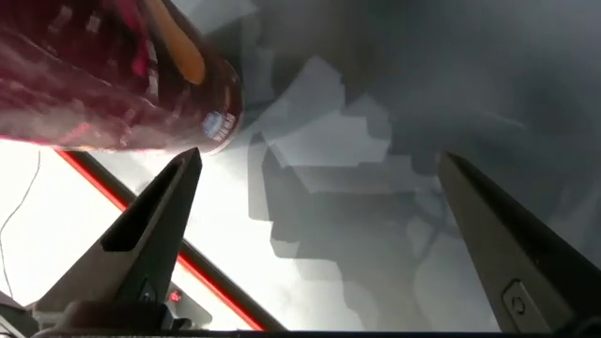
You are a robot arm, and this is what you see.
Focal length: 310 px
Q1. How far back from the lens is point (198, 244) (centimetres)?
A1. Approximately 19.0 cm.

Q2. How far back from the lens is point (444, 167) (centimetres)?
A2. Approximately 11.9 cm.

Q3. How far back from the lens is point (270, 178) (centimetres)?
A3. Approximately 19.3 cm.

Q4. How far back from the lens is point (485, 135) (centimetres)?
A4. Approximately 19.3 cm.

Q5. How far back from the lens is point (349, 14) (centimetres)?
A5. Approximately 20.2 cm.

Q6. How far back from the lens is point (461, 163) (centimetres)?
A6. Approximately 11.0 cm.

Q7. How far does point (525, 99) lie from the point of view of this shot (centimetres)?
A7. Approximately 19.3 cm.

